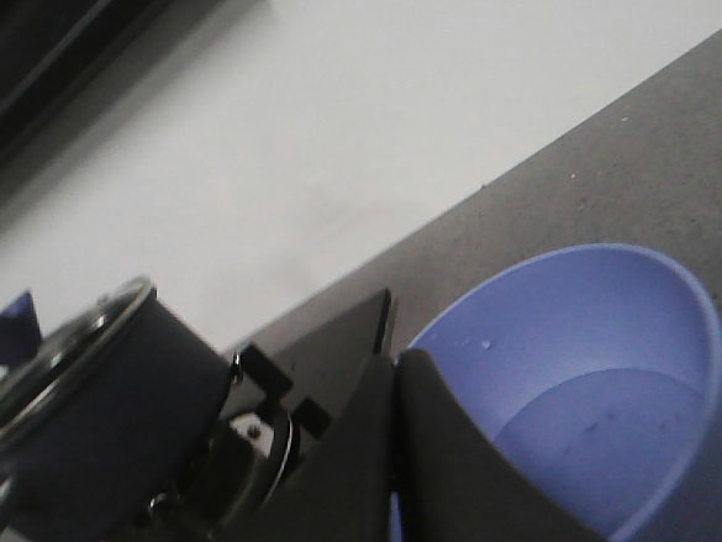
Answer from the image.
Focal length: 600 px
Question: Would it be wrong to say the part of the lighter blue bowl located at <591, 394> is in the right half of the picture?
Answer: No

Question: Someone sharing the camera's viewpoint is told to glance toward the pot located at <85, 419>. With 12 o'clock straight ahead, should they glance nearer 9 o'clock or 3 o'clock?
Answer: 9 o'clock

